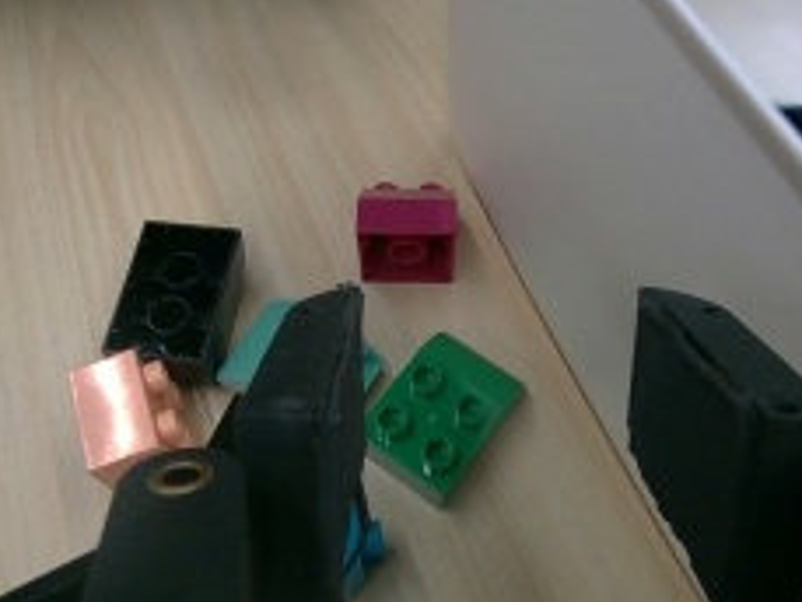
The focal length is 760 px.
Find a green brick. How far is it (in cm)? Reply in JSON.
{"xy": [443, 411], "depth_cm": 22.0}
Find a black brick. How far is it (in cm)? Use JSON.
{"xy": [173, 288], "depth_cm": 23.8}
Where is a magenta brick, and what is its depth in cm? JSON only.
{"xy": [404, 232], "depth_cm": 23.6}
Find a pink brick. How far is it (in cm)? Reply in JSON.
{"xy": [120, 414], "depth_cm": 20.5}
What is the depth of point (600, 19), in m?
0.14
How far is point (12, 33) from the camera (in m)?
0.32
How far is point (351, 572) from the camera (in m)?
0.20
